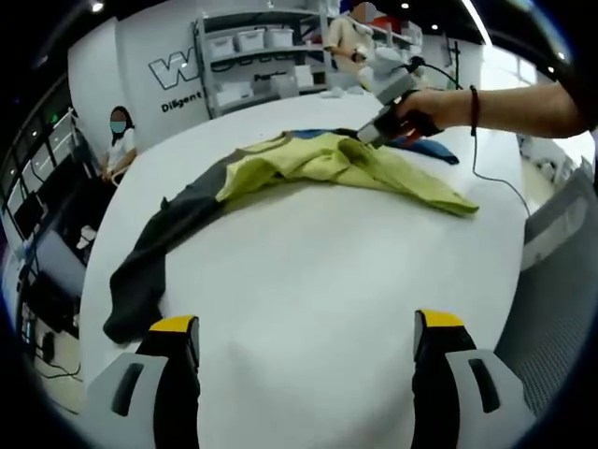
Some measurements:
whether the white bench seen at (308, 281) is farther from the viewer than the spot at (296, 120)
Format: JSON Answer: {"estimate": false}
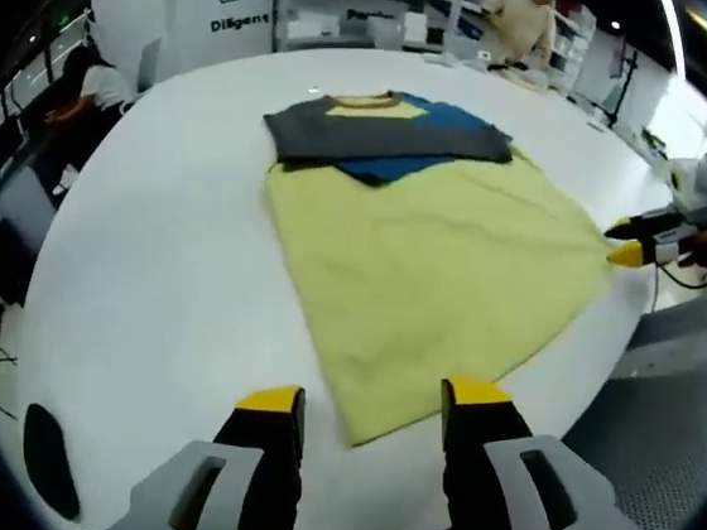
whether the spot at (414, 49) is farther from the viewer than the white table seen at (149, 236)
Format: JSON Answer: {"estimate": true}
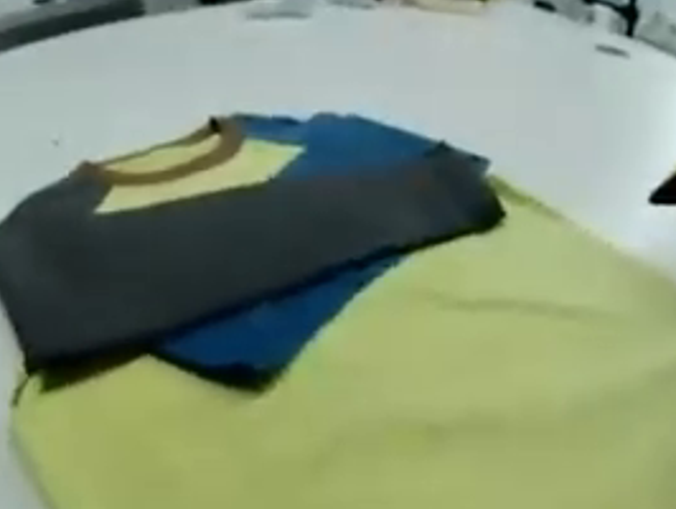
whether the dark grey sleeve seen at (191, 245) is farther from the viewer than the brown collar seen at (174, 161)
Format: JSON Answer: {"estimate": false}
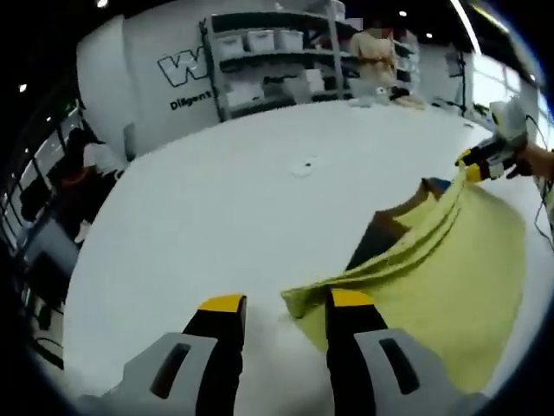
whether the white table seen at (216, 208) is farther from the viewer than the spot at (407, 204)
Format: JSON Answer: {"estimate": true}
